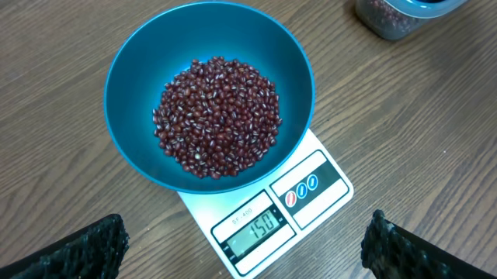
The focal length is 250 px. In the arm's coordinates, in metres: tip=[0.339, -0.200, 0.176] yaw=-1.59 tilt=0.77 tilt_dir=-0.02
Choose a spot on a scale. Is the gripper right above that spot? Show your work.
Scale: pixel (254, 219)
Going straight down, the gripper lands at: (247, 225)
Error right in the picture ≈ 0.007 m
Error up in the picture ≈ 0.005 m
Picture right, in the arm's axes = (cos(yaw), sin(yaw)) = (cos(-1.59), sin(-1.59)) = (-0.019, -1.000)
Picture up, in the arm's axes = (-sin(yaw), cos(yaw)) = (1.000, -0.019)
Move = error right × picture right + error up × picture up = 0.007 × (-0.019, -1.000) + 0.005 × (1.000, -0.019) = (0.005, -0.007) m
Target = tip + move = (0.339, -0.200) + (0.005, -0.007) = (0.344, -0.207) m
Length of the move = √(0.005² + (-0.007)²) = 0.009 m
Lined up (within 0.02 m)? 0.009 < 0.02, so yes
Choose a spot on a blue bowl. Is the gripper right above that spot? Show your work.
Blue bowl: pixel (203, 30)
Going straight down, the gripper lands at: (247, 225)
Error right in the picture ≈ -0.046 m
Error up in the picture ≈ 0.180 m
Picture right, in the arm's axes = (cos(yaw), sin(yaw)) = (cos(-1.59), sin(-1.59)) = (-0.019, -1.000)
Picture up, in the arm's axes = (-sin(yaw), cos(yaw)) = (1.000, -0.019)
Move = error right × picture right + error up × picture up = -0.046 × (-0.019, -1.000) + 0.180 × (1.000, -0.019) = (0.181, 0.043) m
Target = tip + move = (0.339, -0.200) + (0.181, 0.043) = (0.520, -0.157) m
Length of the move = √(0.181² + 0.043²) = 0.186 m
Lined up (within 0.02 m)? 0.186 ≥ 0.02, so no
